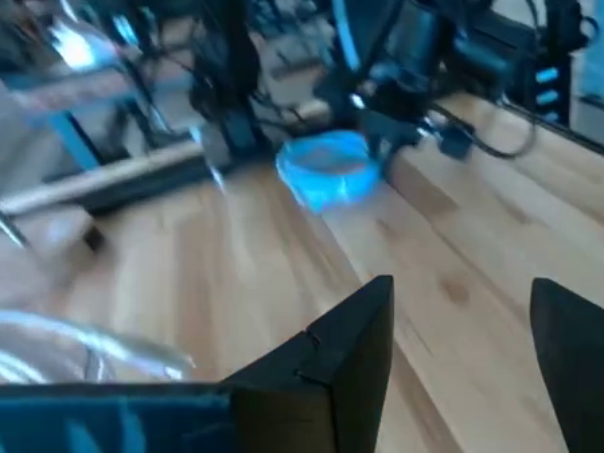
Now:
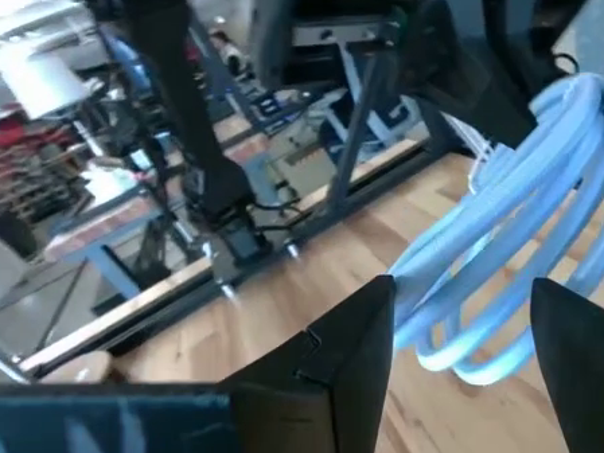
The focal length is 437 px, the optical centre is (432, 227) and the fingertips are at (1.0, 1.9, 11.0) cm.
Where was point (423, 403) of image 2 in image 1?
[413, 299]
